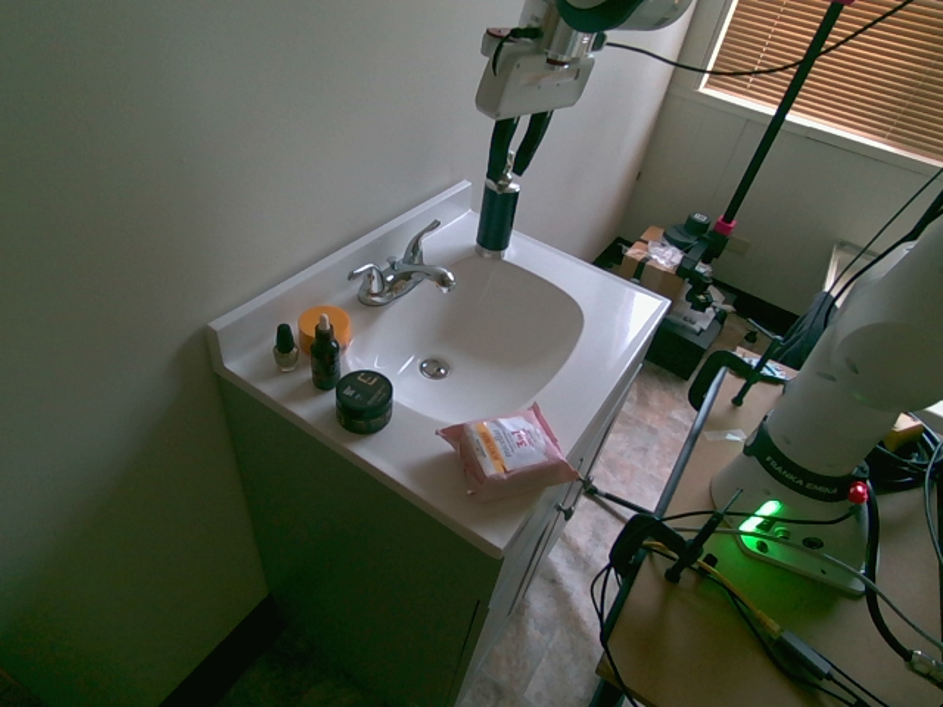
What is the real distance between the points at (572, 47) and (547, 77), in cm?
5.2
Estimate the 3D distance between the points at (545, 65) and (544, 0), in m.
0.07
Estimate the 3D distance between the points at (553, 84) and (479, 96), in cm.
11.7
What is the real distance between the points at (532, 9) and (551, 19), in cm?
2.8
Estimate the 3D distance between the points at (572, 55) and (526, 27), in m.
0.06
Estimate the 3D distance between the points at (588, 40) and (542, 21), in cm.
6.8
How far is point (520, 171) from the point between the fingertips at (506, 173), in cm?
2.3
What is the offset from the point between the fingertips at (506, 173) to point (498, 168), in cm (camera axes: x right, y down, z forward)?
-1.2, 0.3, -3.0
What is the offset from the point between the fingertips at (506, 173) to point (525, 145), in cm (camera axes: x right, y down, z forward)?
2.6, -3.5, -1.3
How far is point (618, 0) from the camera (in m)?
0.54
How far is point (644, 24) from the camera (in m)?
0.61
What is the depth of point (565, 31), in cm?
66.8
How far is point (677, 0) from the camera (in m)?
0.60
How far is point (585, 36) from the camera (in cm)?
68.4
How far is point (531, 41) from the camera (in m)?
0.68
